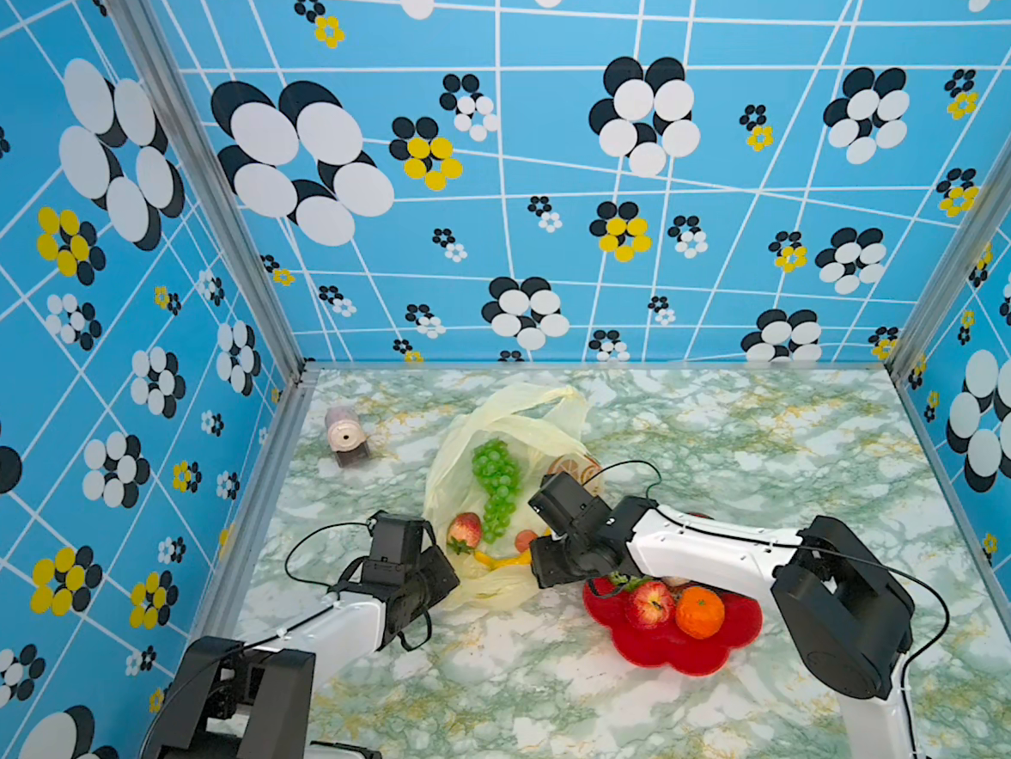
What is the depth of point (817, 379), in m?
1.20
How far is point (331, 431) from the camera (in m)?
1.01
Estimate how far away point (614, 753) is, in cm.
80.1
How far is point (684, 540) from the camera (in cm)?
61.8
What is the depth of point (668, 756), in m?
0.80
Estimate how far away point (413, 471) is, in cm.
107.6
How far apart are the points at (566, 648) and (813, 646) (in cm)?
43.1
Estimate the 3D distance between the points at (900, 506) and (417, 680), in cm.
79.7
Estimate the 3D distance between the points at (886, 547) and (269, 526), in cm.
97.3
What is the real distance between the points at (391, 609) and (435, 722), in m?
0.24
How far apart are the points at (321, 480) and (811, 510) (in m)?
0.81
